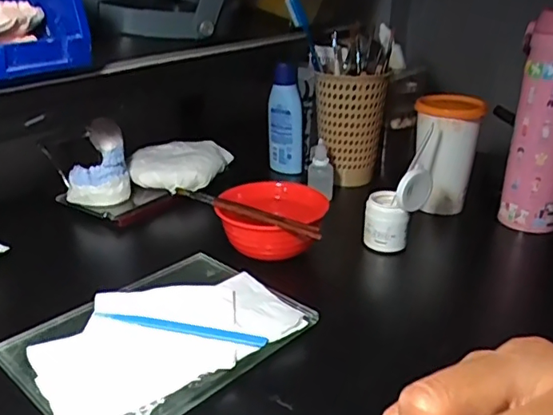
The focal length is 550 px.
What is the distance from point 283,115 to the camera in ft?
2.33

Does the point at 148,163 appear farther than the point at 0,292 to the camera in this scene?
Yes

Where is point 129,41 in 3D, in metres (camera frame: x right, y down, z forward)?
(-0.167, -0.189, 0.627)

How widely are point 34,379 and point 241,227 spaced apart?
0.21 metres

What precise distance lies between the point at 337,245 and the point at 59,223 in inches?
13.21

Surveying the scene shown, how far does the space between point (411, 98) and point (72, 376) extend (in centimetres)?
55.3

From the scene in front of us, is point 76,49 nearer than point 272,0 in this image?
Yes

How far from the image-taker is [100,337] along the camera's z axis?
1.332 feet

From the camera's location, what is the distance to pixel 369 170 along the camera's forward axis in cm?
70.9

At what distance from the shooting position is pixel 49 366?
1.231 feet

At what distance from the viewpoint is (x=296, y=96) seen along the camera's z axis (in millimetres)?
711

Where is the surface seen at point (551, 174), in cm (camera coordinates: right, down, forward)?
(28.0, -3.4, 56.0)

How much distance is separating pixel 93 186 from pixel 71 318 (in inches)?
8.18

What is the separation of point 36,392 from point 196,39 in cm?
41.3

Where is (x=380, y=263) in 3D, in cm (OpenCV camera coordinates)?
(10.3, 5.6, 54.3)

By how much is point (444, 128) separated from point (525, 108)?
0.262 feet

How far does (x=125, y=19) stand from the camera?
0.61 metres

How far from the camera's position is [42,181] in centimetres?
62.9

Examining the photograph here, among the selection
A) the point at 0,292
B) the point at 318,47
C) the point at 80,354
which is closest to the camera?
the point at 80,354

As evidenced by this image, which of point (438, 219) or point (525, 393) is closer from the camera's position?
point (525, 393)

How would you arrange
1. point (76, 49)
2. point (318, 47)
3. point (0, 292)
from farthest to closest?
point (318, 47), point (0, 292), point (76, 49)

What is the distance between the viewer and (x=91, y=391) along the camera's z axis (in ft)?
1.17

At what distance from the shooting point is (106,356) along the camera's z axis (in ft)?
1.28
